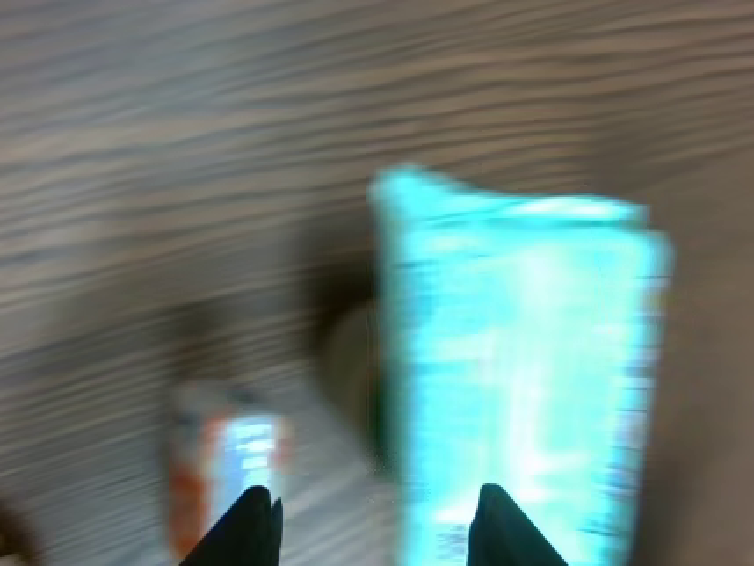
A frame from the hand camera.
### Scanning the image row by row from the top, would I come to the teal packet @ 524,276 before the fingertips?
yes

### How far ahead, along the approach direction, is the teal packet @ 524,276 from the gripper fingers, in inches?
2.5 in

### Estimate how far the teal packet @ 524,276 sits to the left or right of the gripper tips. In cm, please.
4.0 cm to the right

